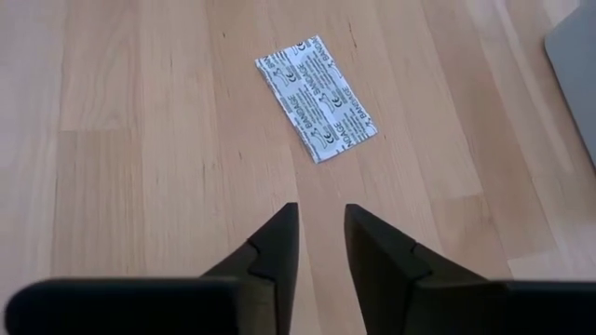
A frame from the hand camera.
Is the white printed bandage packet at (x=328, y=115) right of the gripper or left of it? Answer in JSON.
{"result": "right"}
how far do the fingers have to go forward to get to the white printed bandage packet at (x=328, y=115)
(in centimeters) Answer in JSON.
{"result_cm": 12}
